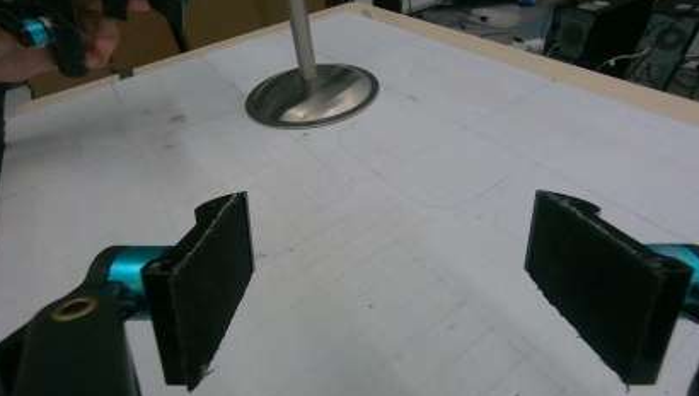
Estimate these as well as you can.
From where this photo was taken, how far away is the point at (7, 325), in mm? 226
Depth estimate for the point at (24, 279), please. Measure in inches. 10
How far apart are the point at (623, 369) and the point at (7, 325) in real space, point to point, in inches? 12
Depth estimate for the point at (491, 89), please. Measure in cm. 37
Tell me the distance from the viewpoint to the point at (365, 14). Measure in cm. 65
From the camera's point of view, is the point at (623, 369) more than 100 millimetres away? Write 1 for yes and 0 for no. 0
